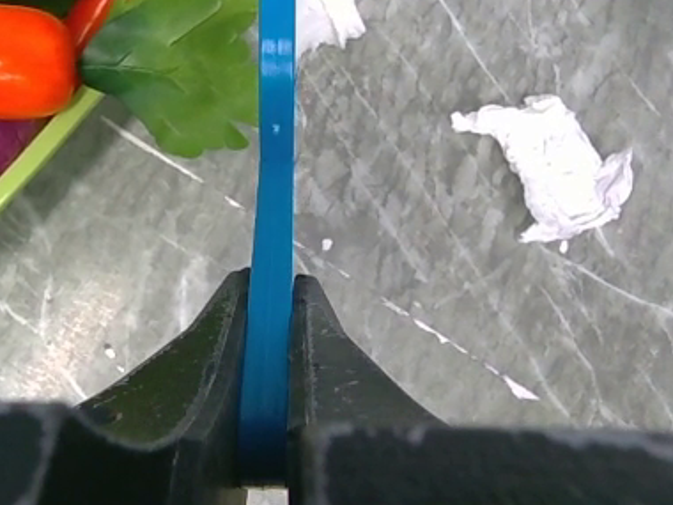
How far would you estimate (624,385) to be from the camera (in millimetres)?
421

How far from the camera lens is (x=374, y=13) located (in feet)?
1.290

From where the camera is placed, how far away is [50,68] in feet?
0.841

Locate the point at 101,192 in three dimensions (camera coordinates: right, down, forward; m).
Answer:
(-0.123, -0.032, 0.358)

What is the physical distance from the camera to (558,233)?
0.402m

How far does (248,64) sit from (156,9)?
1.96 inches

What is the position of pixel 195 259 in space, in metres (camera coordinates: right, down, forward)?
(-0.075, 0.003, 0.368)

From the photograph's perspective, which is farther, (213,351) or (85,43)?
(85,43)

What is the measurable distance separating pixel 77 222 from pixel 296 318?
0.907 feet

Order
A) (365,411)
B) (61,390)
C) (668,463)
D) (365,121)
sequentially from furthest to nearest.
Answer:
(365,121)
(61,390)
(365,411)
(668,463)

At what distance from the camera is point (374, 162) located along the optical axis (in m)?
0.391

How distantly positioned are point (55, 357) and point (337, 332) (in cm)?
28.7

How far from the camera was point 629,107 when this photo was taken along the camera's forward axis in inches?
16.81

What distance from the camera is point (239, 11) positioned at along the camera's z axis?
11.44 inches

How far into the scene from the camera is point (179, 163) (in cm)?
36.7

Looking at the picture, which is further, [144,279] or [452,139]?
[452,139]

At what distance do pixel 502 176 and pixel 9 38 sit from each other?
0.272 meters

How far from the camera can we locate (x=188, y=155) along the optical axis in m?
0.277

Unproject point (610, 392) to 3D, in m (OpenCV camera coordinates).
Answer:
(0.160, 0.082, 0.418)

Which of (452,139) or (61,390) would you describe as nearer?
(61,390)

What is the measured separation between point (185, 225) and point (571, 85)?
0.244 meters

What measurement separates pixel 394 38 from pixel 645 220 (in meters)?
0.189

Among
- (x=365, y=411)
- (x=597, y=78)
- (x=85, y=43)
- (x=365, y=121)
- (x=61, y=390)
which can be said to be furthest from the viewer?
(x=597, y=78)
